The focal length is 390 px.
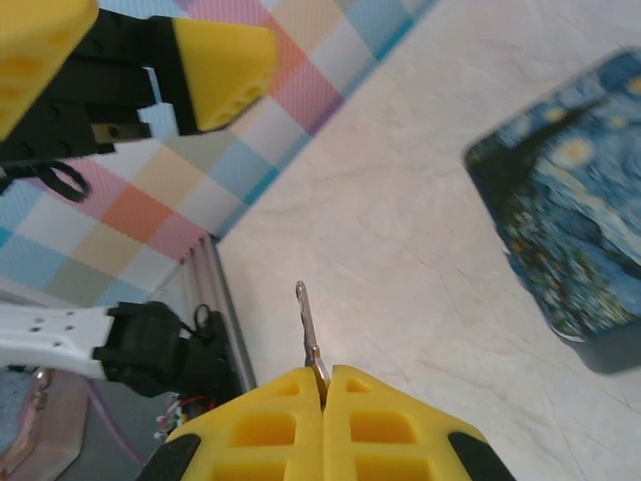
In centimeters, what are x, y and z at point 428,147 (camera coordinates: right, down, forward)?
(13.0, -10.9, 45.5)

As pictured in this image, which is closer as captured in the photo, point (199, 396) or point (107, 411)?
point (199, 396)

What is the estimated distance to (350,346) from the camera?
38.8cm

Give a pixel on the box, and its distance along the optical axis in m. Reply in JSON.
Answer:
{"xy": [572, 221], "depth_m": 0.230}

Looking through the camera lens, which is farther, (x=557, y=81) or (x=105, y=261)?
(x=105, y=261)

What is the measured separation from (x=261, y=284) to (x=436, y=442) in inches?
19.25

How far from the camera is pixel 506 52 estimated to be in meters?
0.45

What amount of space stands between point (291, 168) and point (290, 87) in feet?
0.46

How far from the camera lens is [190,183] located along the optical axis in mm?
684

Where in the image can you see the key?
(309, 330)

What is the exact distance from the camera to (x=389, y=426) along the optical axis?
72 mm

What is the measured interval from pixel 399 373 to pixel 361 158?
0.972 feet

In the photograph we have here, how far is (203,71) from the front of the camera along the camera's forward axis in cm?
20.3

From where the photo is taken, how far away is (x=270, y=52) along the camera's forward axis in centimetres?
18.8

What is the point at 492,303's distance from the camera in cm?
31.6

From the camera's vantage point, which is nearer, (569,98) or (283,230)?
(569,98)

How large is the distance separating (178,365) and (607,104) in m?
0.45

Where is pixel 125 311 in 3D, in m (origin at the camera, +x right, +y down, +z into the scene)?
(-0.202, 0.074, 0.416)

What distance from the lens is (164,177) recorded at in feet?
2.17
